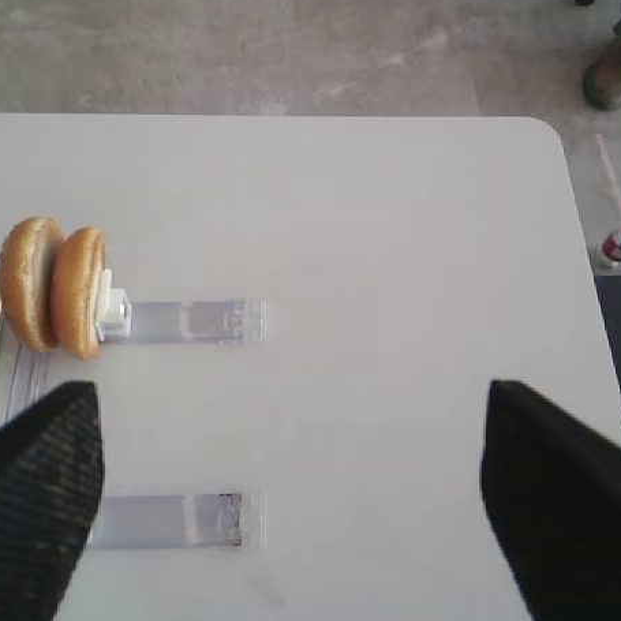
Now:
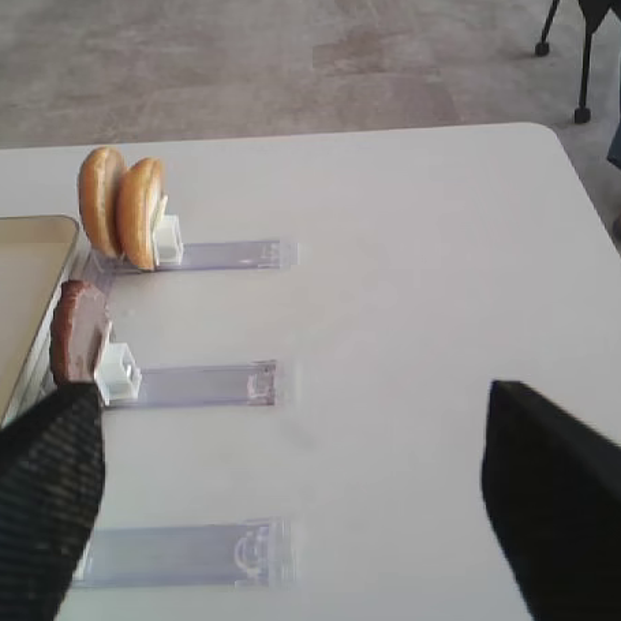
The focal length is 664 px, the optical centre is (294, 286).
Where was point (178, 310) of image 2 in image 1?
[130, 404]
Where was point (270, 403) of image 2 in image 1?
[237, 545]
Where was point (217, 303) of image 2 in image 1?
[175, 395]
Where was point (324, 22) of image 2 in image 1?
out of view
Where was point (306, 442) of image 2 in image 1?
[275, 597]
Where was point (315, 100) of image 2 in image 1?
out of view
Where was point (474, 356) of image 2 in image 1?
[449, 483]
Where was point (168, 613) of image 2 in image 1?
out of view
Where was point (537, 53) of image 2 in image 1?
out of view
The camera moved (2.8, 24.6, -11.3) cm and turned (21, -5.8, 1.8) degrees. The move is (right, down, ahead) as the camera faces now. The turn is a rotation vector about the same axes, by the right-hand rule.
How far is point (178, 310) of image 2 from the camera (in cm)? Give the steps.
Match in image 1: (130, 404)
Lens distortion: small
Corrected for the turn = (130, 404) rotated by (-21, 5.8, -1.8) degrees = (190, 685)
Parallax in y = 685 − 310 = 375 px
Pixels from centre = 685 − 286 = 399 px
Depth = (focal length × move down − pixels from centre × move ahead) / parallax = (664 × 24.6 − 399 × (-11.3)) / 375 = (16334.4 − (-4508.7)) / 375 = 20843.1 / 375 = 55.6 cm
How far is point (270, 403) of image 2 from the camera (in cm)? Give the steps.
Match in image 1: (237, 545)
Lens distortion: small
Corrected for the turn = (237, 545) rotated by (-21, 5.8, -1.8) degrees = (314, 890)
Parallax in y = 890 − 403 = 487 px
Pixels from centre = 890 − 286 = 604 px
Depth = (focal length × move down − pixels from centre × move ahead) / parallax = (664 × 24.6 − 604 × (-11.3)) / 487 = (16334.4 − (-6825.2)) / 487 = 23159.6 / 487 = 47.6 cm
